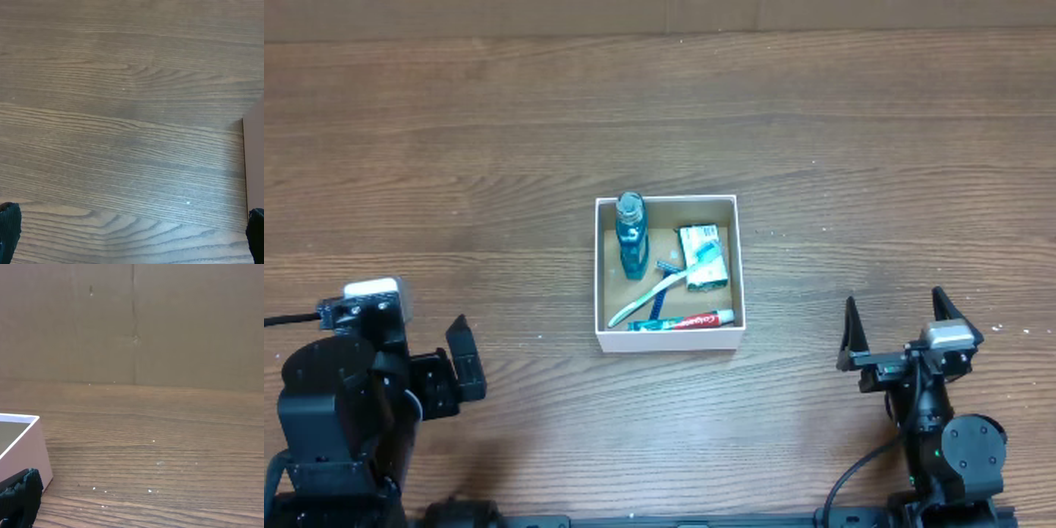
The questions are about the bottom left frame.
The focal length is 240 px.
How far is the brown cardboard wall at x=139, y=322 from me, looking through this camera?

Roughly 56.3cm.

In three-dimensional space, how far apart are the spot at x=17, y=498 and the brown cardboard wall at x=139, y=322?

Around 52.5cm.

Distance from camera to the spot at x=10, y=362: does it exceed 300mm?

yes

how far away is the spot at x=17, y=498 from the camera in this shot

The spot at x=17, y=498 sits about 8.4cm away.

